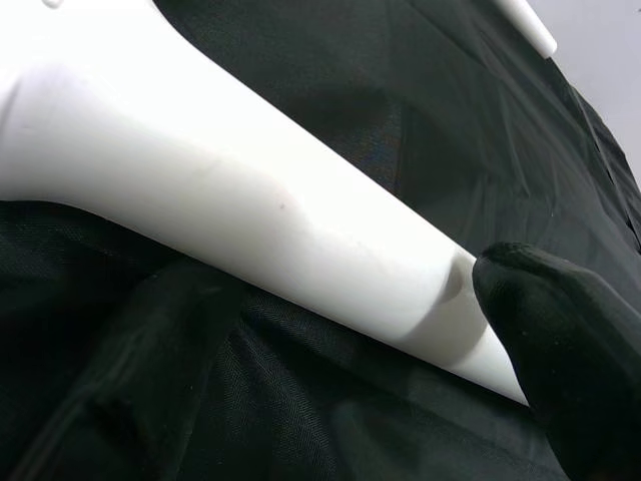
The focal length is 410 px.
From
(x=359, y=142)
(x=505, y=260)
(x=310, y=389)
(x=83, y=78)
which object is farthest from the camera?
(x=359, y=142)

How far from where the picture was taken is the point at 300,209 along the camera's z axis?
7.9 centimetres

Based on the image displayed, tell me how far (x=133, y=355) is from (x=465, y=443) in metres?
0.108

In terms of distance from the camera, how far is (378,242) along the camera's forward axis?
90mm

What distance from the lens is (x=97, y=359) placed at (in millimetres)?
59

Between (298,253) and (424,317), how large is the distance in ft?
0.126

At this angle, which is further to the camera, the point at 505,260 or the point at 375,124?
the point at 375,124

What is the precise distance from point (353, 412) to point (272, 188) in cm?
6.5

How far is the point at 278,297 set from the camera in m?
0.094

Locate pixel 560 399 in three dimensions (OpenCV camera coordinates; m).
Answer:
(0.038, 0.026, 0.065)

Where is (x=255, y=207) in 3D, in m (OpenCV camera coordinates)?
(-0.013, -0.006, 0.076)

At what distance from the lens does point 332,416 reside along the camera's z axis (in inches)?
4.05

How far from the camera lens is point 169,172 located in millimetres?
69

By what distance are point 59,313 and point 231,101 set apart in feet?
0.162

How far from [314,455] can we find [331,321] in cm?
3.3

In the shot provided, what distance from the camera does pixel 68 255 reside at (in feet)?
0.247

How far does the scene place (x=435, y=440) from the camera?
0.119 m

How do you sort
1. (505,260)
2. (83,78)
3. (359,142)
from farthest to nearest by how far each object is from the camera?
(359,142) → (505,260) → (83,78)

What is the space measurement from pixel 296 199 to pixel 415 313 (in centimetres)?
4.2

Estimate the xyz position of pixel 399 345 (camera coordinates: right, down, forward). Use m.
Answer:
(0.020, 0.029, 0.108)

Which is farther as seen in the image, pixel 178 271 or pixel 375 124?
pixel 375 124

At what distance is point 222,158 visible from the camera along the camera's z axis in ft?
0.236

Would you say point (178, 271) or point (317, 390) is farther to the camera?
point (317, 390)
